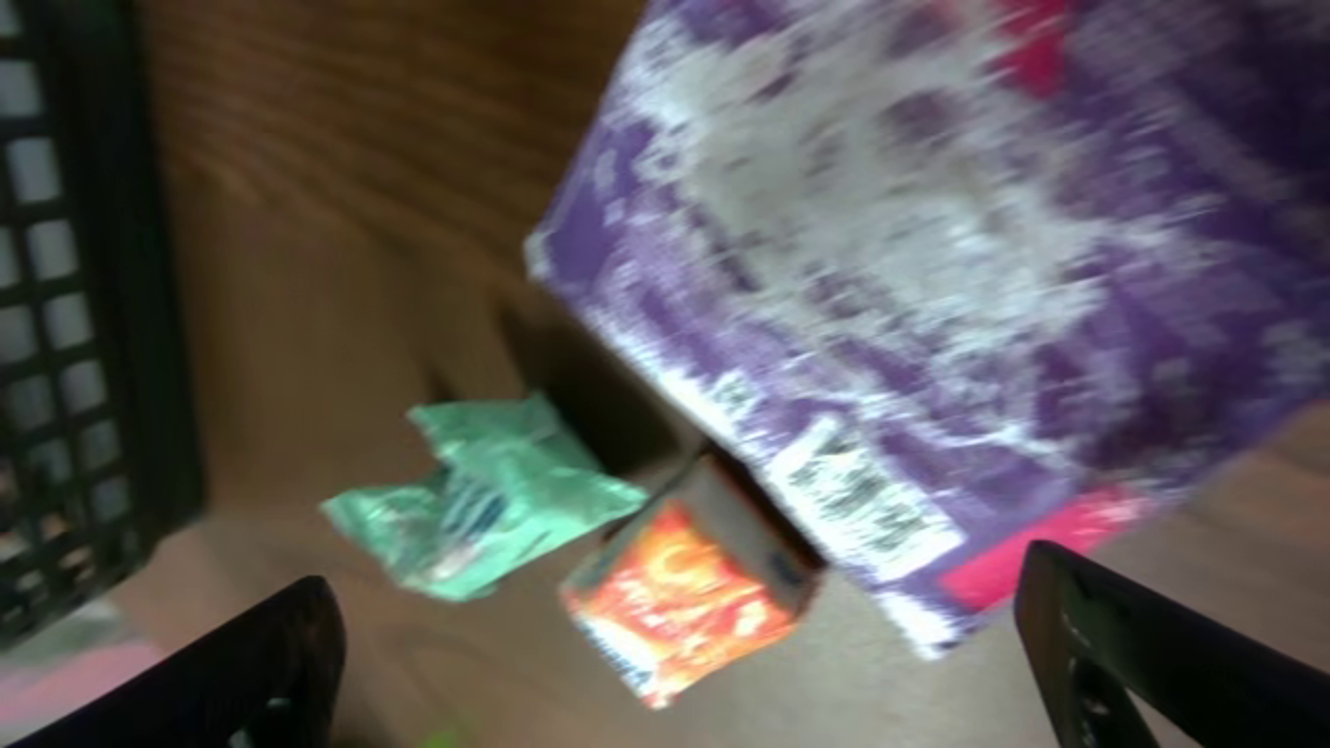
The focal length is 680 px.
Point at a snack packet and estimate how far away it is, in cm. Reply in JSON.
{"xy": [690, 593], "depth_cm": 19.1}
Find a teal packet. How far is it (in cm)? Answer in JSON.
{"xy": [520, 495], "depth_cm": 21.0}
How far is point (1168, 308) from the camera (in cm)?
9.2
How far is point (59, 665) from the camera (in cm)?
77.4
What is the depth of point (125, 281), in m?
0.340
